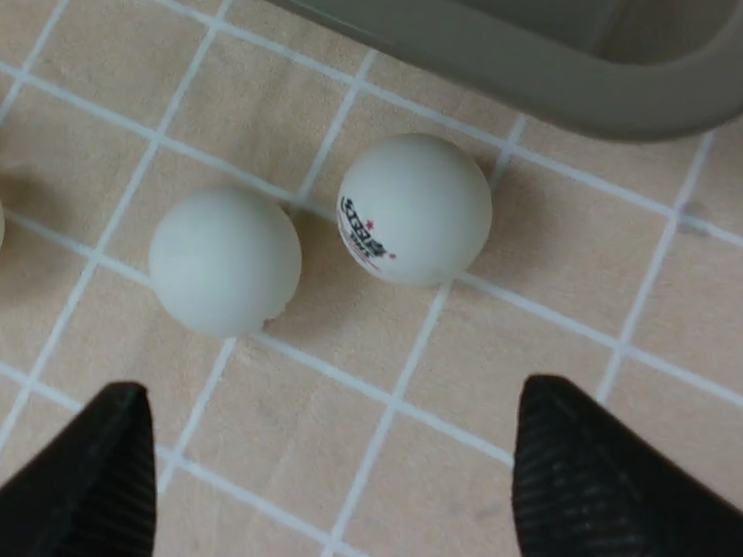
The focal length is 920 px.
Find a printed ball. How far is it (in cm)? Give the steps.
Pixel: (414, 209)
Edges: (337, 196), (491, 222)
Size in pixels = √((491 - 337)² + (222 - 196)²) = 156 px
Physical size ≈ 3.9 cm
Distance from the camera = focal length × physical size / size in pixels = 920 × 3.9 / 156 = 23.0 cm
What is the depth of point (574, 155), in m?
0.259
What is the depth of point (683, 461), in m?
0.237
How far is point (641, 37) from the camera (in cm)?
23.6
